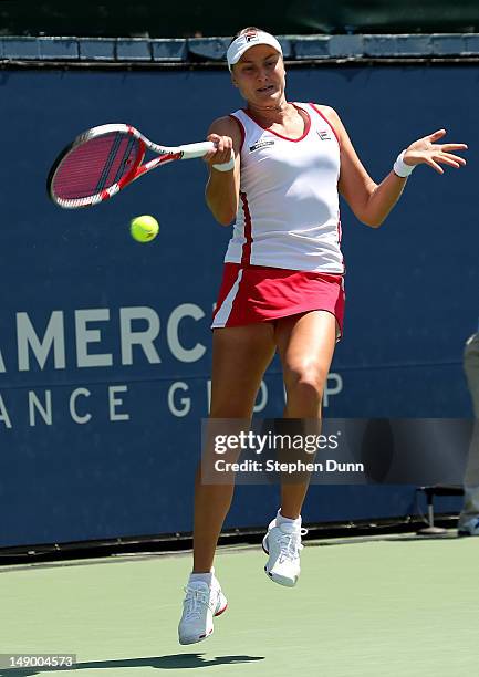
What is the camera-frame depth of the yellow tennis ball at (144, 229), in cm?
1067.2
